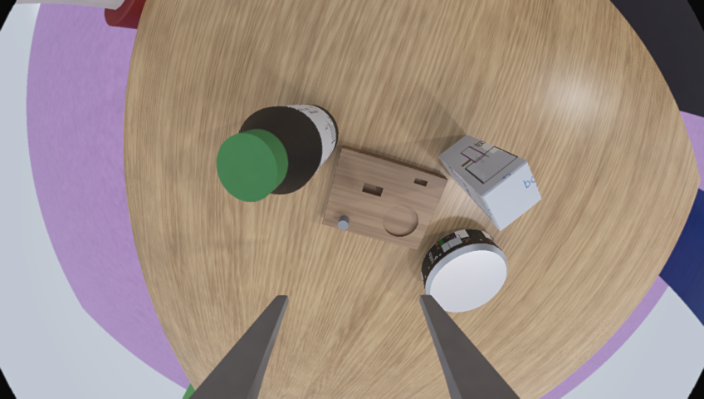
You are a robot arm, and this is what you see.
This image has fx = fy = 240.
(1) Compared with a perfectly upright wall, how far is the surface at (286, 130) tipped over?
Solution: 28 degrees
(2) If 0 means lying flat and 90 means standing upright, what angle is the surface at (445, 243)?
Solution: 90 degrees
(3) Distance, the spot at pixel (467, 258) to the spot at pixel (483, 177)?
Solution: 10 centimeters
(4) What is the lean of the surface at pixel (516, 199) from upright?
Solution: 90 degrees
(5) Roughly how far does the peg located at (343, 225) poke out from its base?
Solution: 1 centimeter
